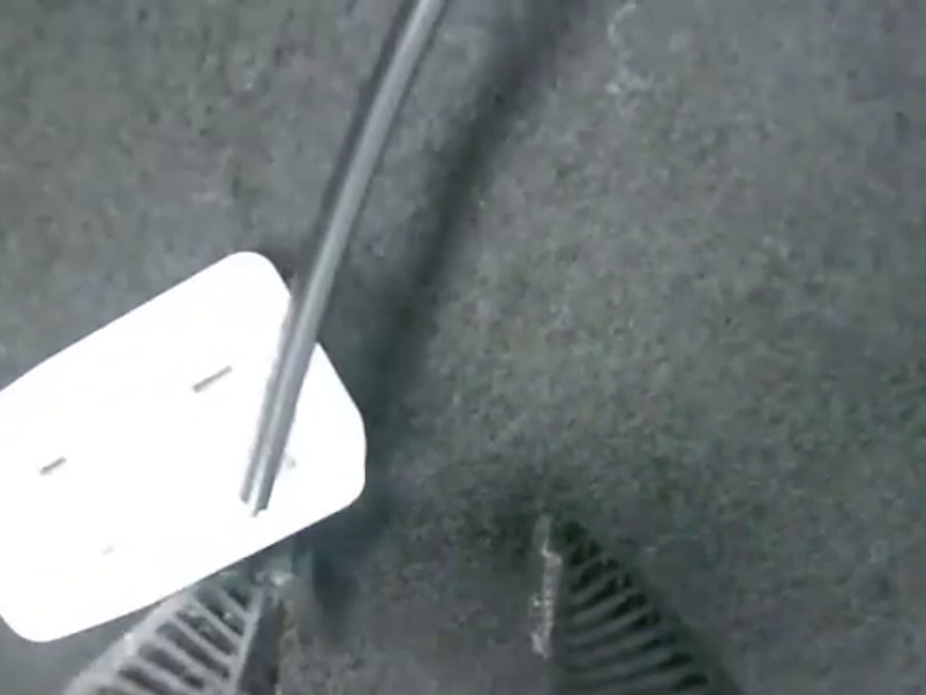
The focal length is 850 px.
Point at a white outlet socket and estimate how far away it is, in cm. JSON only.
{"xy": [132, 473], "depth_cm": 10.9}
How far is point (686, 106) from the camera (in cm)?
10.0
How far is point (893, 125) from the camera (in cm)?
10.0
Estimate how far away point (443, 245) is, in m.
0.105
